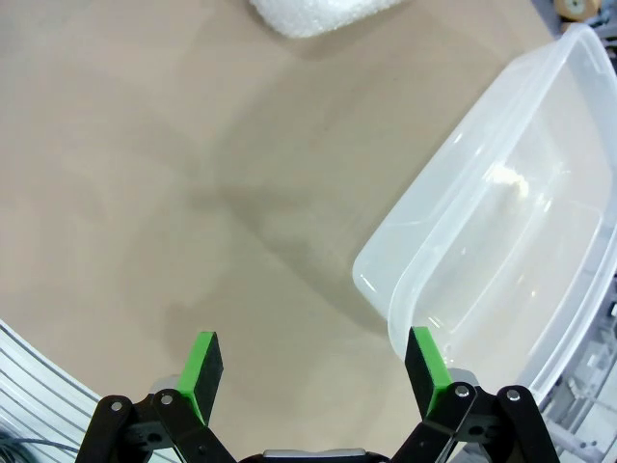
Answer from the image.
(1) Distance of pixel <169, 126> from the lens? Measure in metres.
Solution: 0.21 m, roughly.
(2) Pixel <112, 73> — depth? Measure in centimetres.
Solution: 19 cm or so.
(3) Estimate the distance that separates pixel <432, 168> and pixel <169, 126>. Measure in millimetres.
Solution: That's roughly 193 mm.
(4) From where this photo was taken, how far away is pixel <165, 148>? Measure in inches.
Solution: Approximately 8 in.
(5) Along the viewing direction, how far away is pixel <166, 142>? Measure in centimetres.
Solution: It's roughly 21 cm from the lens.
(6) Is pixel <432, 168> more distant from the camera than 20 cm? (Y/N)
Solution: Y
